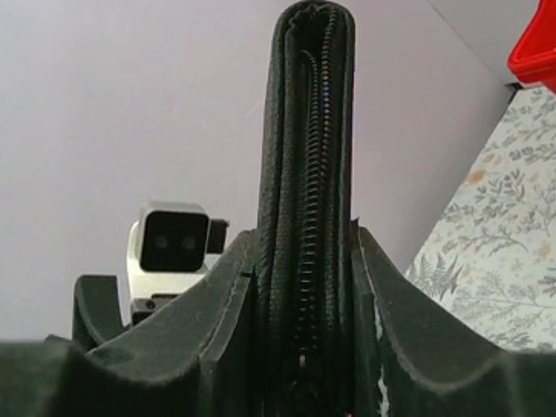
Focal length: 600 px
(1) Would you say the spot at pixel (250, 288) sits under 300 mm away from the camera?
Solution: yes
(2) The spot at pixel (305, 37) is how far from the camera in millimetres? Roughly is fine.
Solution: 146
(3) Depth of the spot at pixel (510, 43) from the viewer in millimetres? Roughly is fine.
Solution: 947
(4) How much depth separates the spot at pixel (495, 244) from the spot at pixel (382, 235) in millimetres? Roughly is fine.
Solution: 155
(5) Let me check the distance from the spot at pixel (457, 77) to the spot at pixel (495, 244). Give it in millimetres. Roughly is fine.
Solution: 347
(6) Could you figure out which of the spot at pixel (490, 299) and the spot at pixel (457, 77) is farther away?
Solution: spot at pixel (457, 77)
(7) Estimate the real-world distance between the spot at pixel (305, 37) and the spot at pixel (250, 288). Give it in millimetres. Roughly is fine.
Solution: 67
